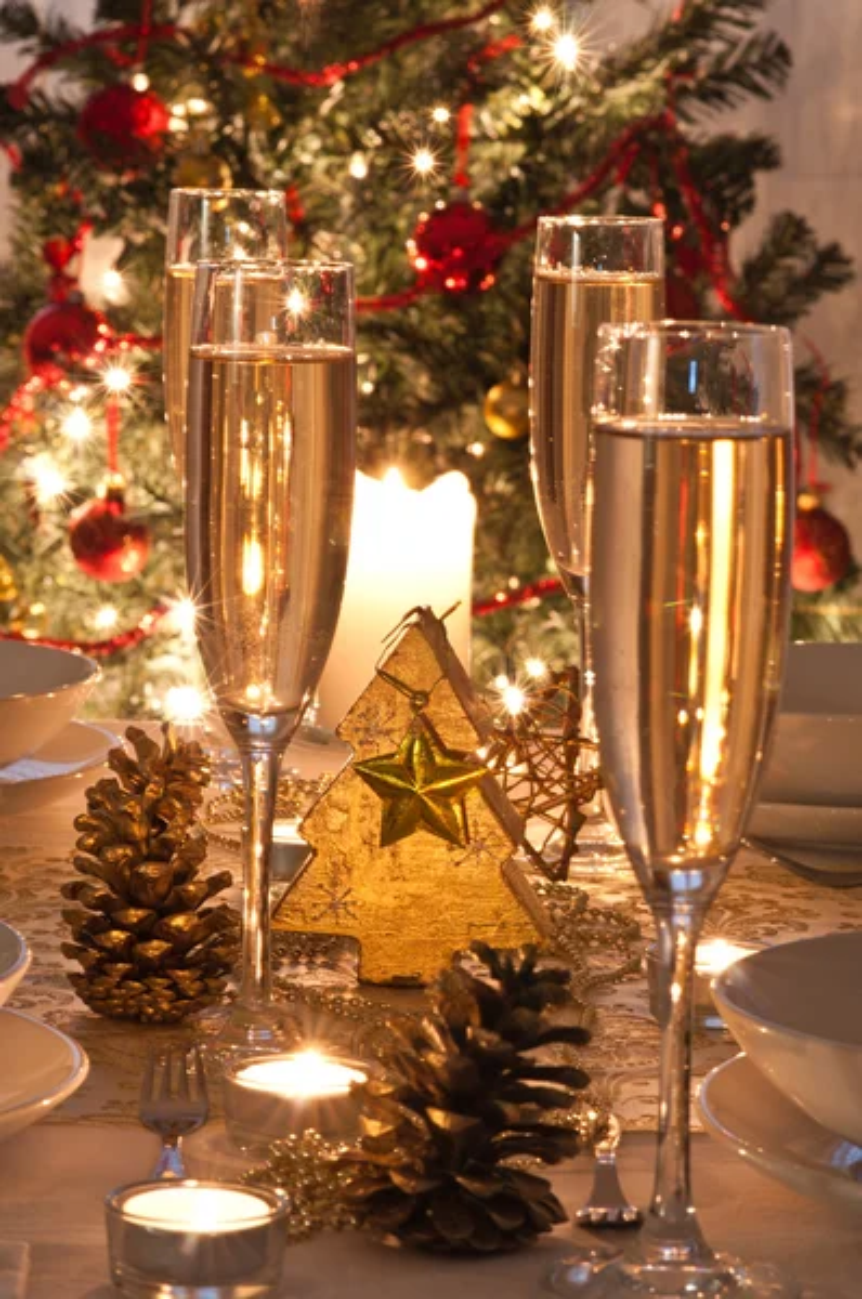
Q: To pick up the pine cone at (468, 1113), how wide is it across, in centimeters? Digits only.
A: 5.1
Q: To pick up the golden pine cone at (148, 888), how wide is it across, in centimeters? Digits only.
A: 4.8
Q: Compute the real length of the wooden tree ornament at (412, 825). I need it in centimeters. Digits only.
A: 11.0
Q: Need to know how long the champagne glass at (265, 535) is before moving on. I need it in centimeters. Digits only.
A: 21.7
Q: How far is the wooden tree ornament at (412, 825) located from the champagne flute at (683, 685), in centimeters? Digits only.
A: 22.5
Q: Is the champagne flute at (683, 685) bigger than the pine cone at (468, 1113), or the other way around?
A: champagne flute
